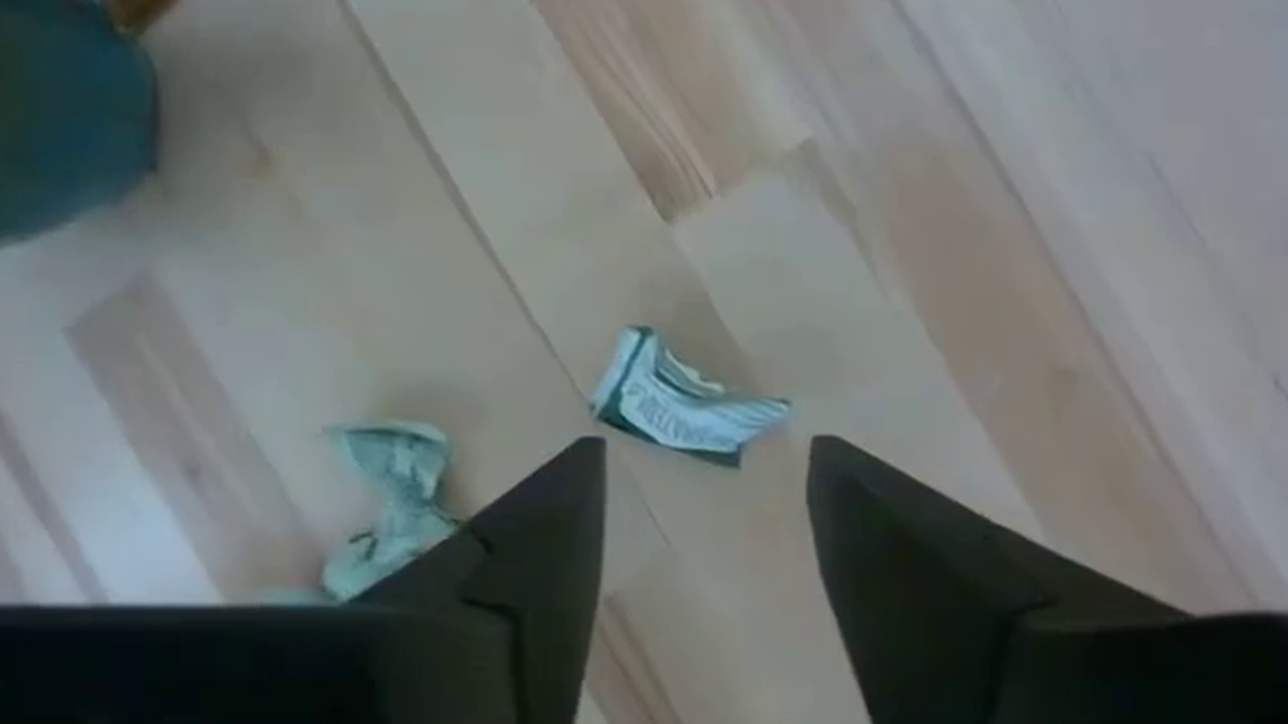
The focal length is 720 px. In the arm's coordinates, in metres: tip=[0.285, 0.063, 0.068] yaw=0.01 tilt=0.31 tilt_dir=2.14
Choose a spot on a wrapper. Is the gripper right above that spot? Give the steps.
Wrapper: at (683, 401)
Spot straight below the gripper: (732, 382)
Gap right in the image ≈ -0.012 m
Gap up in the image ≈ -0.005 m
Image right, in the arm's axes = (cos(yaw), sin(yaw)) = (cos(0.01), sin(0.01)) = (1.000, 0.010)
Image up, in the arm's axes = (-sin(yaw), cos(yaw)) = (-0.010, 1.000)
Move = gap right * image right + gap up * image up = -0.012 * (1.000, 0.010) + (-0.005) * (-0.010, 1.000) = (-0.012, -0.005) m
New position = tip + move = (0.285, 0.063) + (-0.012, -0.005) = (0.273, 0.058) m
Length of the move = sqrt((-0.012)^2 + (-0.005)^2) = 0.013 m
Lined up (within 0.02 m)? 0.013 < 0.02, so yes
